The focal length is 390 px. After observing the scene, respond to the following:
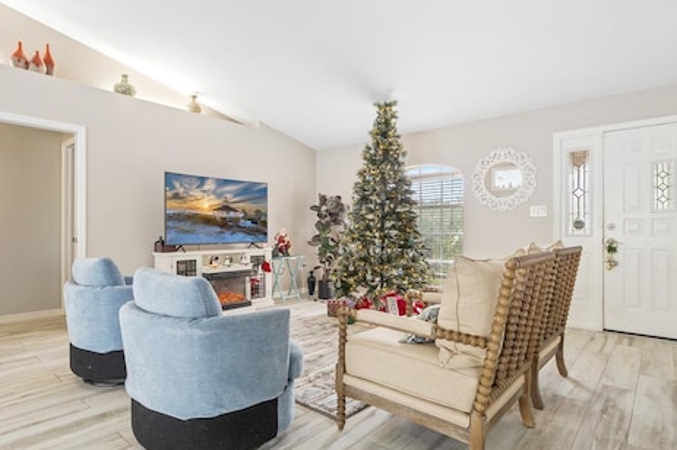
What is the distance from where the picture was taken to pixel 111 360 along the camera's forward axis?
8.54 feet

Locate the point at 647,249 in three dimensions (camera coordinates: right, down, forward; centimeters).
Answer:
(311, 24, 398)

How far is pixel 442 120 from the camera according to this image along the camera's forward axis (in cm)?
511

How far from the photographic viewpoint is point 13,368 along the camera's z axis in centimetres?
298

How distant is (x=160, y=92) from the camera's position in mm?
5108

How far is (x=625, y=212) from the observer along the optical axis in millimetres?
4088

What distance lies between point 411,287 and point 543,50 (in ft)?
8.91

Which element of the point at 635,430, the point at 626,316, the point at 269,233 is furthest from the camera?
the point at 269,233

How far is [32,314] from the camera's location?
15.4 ft

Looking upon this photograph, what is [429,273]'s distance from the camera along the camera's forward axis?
468 centimetres

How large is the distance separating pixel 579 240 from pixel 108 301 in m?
4.57

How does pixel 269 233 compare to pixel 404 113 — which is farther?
pixel 269 233

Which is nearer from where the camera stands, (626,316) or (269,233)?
(626,316)

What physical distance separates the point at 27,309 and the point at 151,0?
393 cm

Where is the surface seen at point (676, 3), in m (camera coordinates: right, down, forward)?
(2.45, -1.61, 2.89)

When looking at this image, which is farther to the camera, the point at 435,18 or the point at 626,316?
the point at 626,316

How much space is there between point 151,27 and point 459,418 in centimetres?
438

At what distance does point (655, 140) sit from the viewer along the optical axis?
12.9 feet

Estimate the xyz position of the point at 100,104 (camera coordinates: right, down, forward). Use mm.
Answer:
(-2711, -1369, 4319)

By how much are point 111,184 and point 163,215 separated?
2.31 ft

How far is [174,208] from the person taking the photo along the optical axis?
4.71 m

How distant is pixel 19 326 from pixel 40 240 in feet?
3.63

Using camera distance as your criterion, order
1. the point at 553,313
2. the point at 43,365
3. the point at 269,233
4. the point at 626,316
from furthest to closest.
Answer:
the point at 269,233, the point at 626,316, the point at 43,365, the point at 553,313
